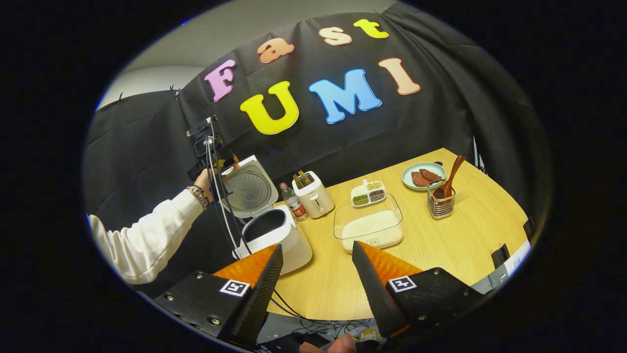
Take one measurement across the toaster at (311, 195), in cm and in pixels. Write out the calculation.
Physical size ≈ 12.3 cm
Opposite edges: (300, 202), (324, 187)
Apparent size = √((324 - 300)² + (202 - 187)²) = 28 px
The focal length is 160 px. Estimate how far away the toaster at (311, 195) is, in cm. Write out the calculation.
Depth = focal length · physical size / apparent size = 160 · 12.3 / 28 = 70.3 cm
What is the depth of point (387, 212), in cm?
52.3
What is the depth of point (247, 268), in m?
0.092
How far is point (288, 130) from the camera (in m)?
0.836
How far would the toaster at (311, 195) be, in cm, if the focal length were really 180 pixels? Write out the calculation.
Depth = focal length · physical size / apparent size = 180 · 12.3 / 28 = 79.1 cm
